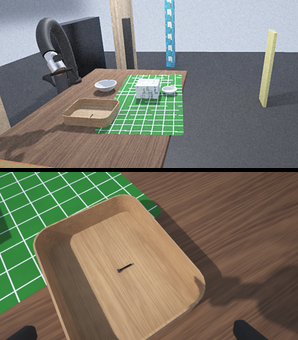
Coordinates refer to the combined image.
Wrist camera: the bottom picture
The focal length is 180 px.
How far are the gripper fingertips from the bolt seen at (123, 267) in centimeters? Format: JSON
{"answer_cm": 18.2}

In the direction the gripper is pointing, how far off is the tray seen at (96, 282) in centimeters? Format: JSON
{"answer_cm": 16.2}

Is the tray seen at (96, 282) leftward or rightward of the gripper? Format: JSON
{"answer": "left"}

